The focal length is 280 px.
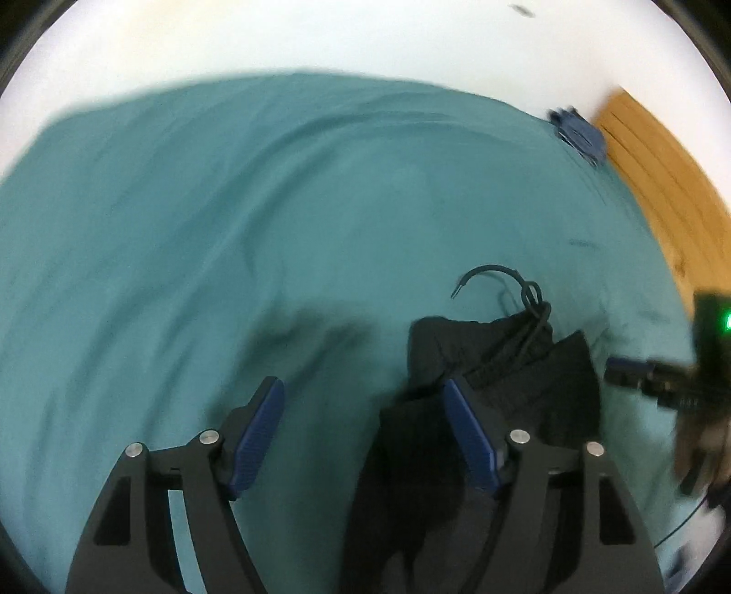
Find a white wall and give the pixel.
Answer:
[319,36]

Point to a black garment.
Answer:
[494, 389]

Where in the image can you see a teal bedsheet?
(228,228)

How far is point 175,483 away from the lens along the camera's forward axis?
0.185ft

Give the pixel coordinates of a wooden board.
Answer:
[662, 182]
